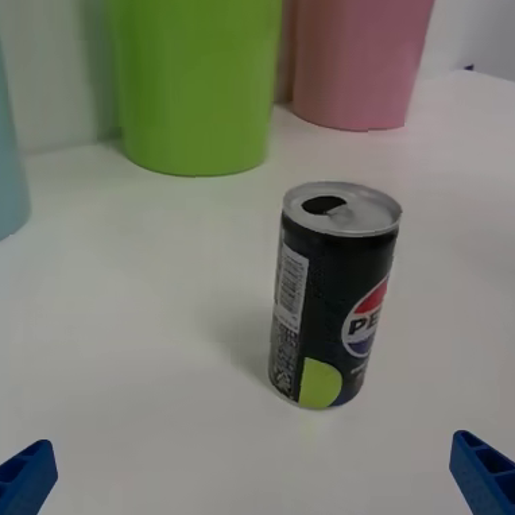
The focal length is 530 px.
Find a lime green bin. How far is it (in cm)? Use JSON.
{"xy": [190, 24], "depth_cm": 42.1}
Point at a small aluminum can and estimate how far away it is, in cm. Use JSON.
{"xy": [333, 294], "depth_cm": 22.9}
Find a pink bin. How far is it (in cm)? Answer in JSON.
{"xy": [366, 14], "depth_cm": 55.9}
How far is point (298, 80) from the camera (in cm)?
65.0
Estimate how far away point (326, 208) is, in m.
0.24
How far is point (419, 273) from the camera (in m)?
0.38
